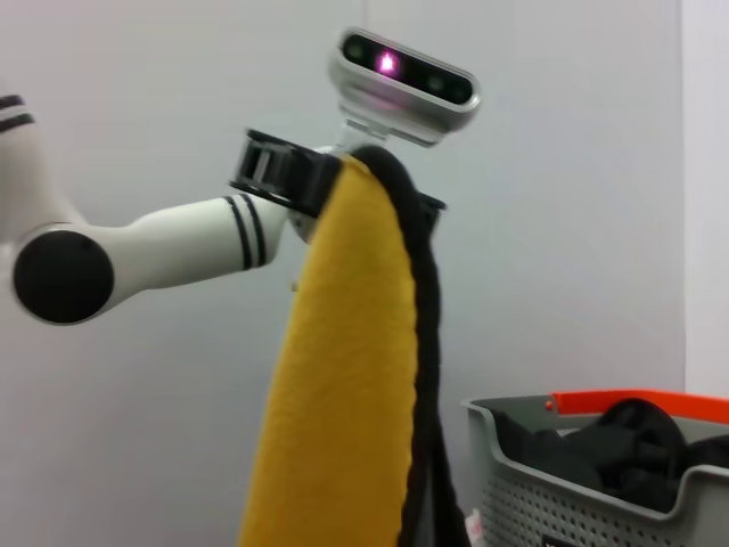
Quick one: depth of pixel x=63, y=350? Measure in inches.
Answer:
28.8 in
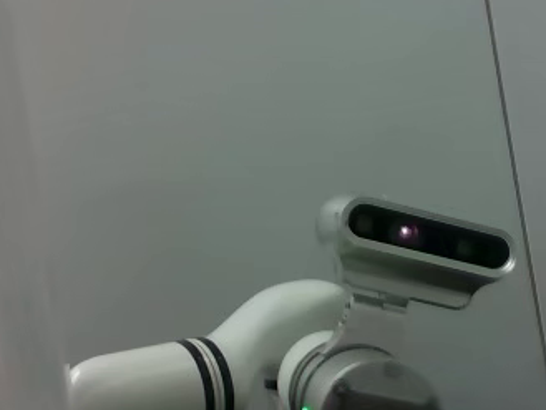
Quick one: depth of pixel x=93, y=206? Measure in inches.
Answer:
30.2 in
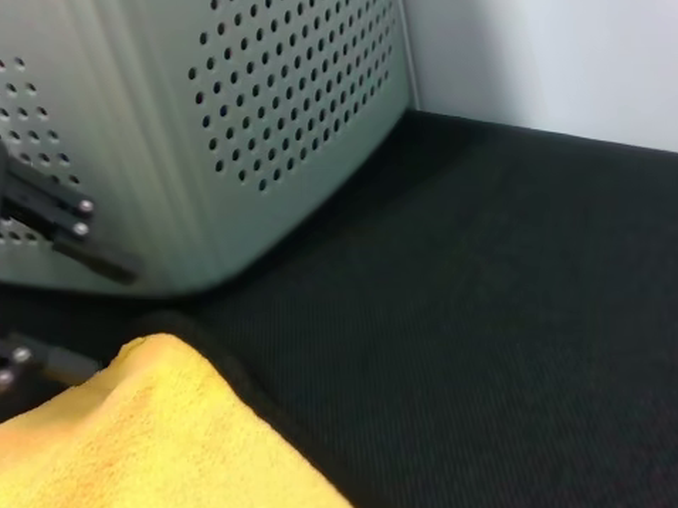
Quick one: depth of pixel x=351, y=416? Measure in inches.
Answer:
11.9 in
